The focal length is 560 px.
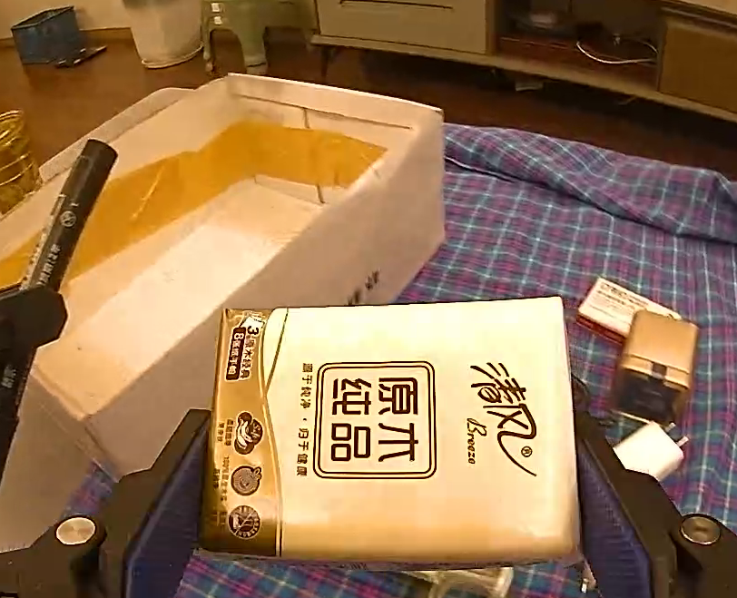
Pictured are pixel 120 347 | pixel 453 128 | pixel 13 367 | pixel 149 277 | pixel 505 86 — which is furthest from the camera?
pixel 505 86

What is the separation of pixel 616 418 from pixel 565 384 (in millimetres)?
250

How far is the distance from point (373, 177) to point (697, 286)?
0.268 meters

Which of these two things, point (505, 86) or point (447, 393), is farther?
point (505, 86)

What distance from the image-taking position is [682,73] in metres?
1.178

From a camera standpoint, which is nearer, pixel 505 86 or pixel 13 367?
pixel 13 367

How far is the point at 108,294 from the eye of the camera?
0.441 m

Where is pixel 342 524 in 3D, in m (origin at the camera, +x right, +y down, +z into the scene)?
(-0.005, 0.039, 0.091)

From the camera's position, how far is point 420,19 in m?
1.510

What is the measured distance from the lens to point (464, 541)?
0.286ft

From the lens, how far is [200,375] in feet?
0.824

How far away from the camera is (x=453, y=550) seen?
0.087m

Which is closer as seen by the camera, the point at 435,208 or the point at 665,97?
the point at 435,208

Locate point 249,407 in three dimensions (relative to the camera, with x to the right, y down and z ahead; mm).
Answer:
(-23, 21, 103)

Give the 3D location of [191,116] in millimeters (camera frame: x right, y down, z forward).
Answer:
(-156, -157, 452)

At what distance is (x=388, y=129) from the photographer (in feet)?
1.328

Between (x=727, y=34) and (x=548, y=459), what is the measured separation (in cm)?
143.9

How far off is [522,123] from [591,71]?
0.858 feet

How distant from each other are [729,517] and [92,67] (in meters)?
3.044

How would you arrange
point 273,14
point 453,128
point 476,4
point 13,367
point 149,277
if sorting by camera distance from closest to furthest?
point 13,367
point 149,277
point 453,128
point 476,4
point 273,14

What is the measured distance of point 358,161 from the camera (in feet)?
1.460

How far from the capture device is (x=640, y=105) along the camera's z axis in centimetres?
153.7
